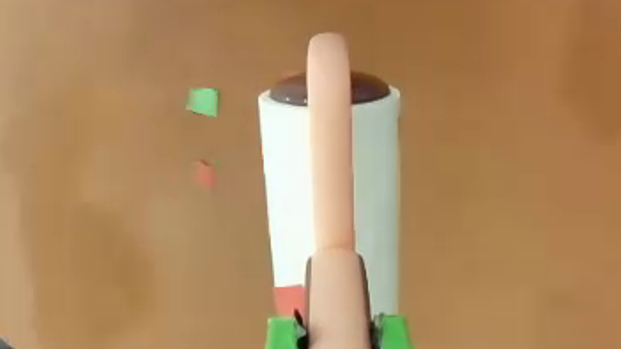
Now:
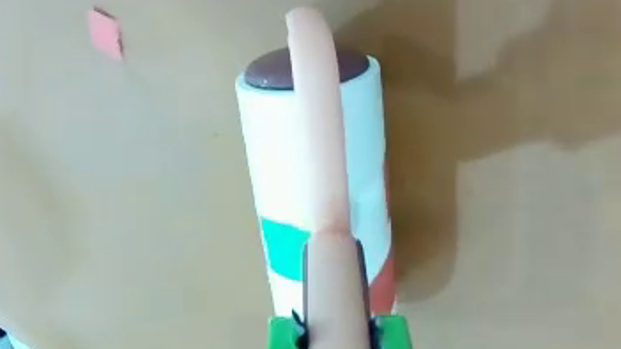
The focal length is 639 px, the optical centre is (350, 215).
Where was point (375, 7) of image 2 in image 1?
hidden
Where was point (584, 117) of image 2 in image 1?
[419, 245]
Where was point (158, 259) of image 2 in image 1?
[201, 314]
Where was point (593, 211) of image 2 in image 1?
[422, 288]
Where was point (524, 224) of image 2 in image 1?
[393, 294]
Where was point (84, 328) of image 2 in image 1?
out of view
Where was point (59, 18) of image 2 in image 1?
[170, 165]
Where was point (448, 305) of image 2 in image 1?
hidden
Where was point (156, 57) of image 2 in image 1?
[227, 198]
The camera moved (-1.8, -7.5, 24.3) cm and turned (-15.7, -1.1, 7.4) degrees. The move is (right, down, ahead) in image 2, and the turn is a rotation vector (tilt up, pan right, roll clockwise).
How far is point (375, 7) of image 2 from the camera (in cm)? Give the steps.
In image 1: hidden, so can't triangulate
Estimated depth ~ 19.6 cm
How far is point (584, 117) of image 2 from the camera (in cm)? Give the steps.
In image 1: (419, 245)
Lens distortion: too large to triangulate
Estimated depth ~ 17.5 cm
